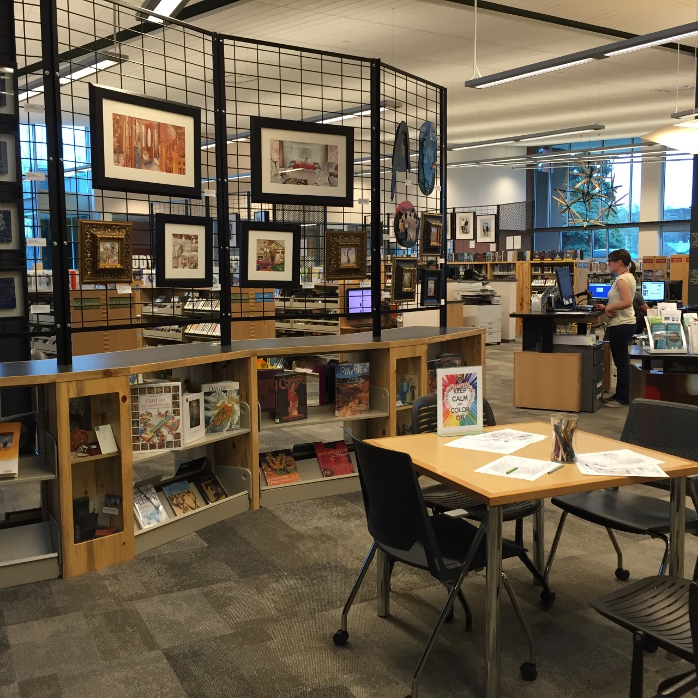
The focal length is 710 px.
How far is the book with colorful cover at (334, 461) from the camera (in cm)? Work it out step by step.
Edge pixels: (329, 442), (340, 476)
Actual size ~ 25.1 cm
Size in pixels = sqrt((340 - 329)**2 + (476 - 442)**2) = 36 px
Depth = focal length * actual size / size in pixels = 710 * 25.1 / 36 = 495.0 cm
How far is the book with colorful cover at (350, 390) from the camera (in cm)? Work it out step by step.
Edge pixels: (348, 363), (348, 417)
Actual size ~ 37.2 cm
Size in pixels = 417 - 363 = 54 px
Depth = focal length * actual size / size in pixels = 710 * 37.2 / 54 = 489.1 cm
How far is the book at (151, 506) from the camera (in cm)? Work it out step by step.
Edge pixels: (142, 485), (154, 526)
Actual size ~ 23.5 cm
Size in pixels = sqrt((154 - 142)**2 + (526 - 485)**2) = 43 px
Depth = focal length * actual size / size in pixels = 710 * 23.5 / 43 = 388.0 cm
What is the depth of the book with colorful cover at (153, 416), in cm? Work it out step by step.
Edge pixels: (156, 382), (156, 450)
Actual size ~ 37.4 cm
Size in pixels = 450 - 382 = 68 px
Depth = focal length * actual size / size in pixels = 710 * 37.4 / 68 = 390.5 cm
